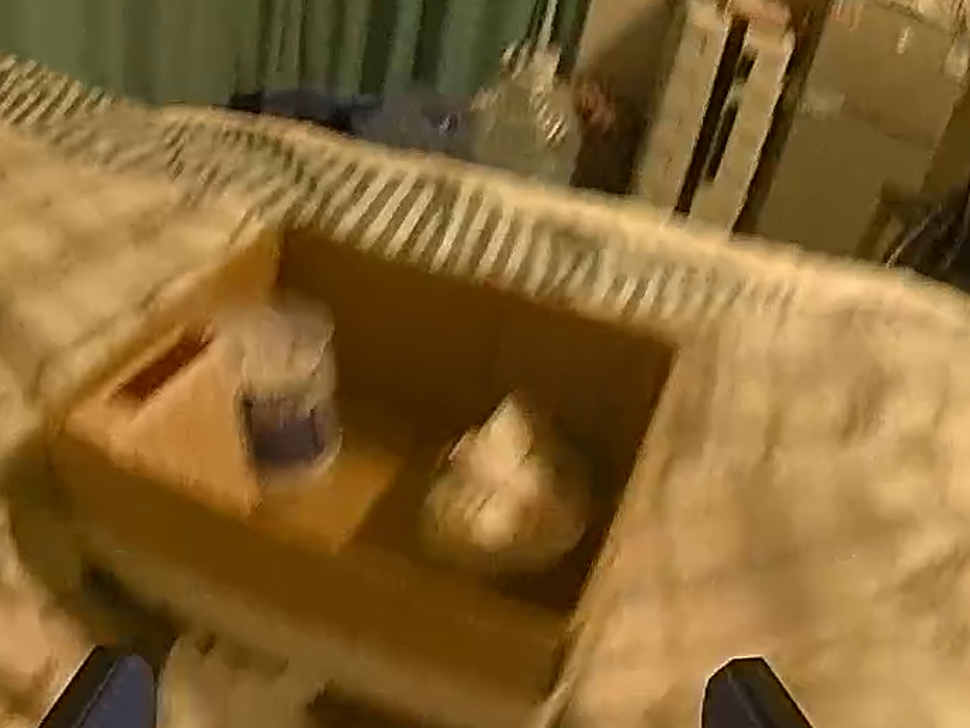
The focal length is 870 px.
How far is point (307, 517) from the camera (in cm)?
42.8
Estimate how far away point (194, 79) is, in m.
2.019
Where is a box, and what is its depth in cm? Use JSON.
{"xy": [319, 575], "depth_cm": 29.4}
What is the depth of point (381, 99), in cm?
238.3
